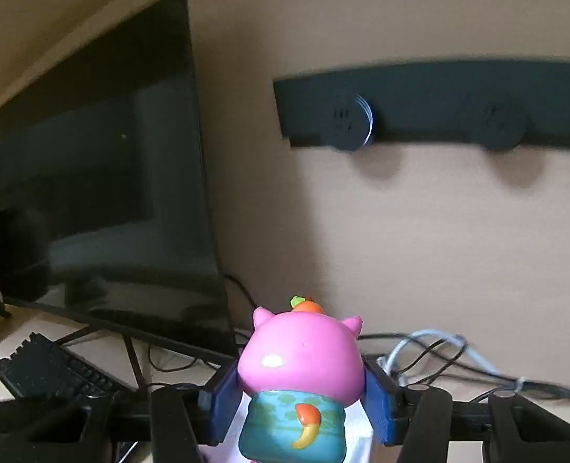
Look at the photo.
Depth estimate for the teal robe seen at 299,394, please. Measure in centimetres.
11.2 cm
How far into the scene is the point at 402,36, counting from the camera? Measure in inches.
13.3 in
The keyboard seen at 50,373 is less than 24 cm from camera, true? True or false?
false
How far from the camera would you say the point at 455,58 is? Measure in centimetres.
31.0 cm
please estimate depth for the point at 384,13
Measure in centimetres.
33.6 cm
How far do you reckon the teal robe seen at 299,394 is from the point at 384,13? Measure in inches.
14.2 in
